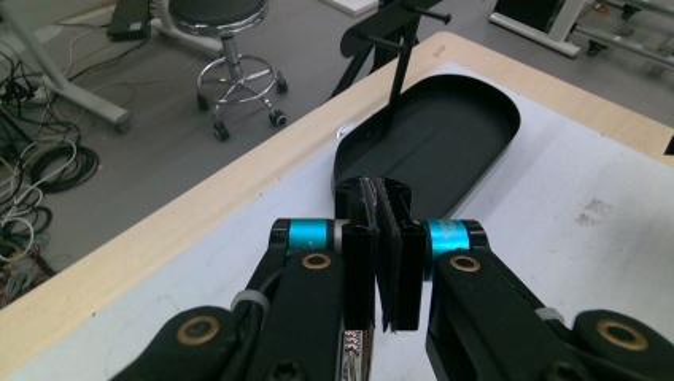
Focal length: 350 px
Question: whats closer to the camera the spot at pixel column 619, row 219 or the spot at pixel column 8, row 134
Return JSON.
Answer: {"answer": "spot at pixel column 619, row 219"}

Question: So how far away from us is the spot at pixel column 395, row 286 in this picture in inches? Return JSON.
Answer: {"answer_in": 3.2}

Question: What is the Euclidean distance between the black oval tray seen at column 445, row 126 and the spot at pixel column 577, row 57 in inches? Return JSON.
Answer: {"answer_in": 68.1}

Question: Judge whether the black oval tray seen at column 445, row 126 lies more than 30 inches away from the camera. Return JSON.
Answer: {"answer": false}

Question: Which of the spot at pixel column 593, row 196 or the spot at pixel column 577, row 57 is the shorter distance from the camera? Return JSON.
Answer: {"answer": "spot at pixel column 593, row 196"}

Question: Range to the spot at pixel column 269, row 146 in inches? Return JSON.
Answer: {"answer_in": 18.9}

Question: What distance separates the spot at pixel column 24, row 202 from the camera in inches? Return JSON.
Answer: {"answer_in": 45.3}

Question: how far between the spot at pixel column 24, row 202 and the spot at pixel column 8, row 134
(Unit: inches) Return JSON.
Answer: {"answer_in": 12.3}

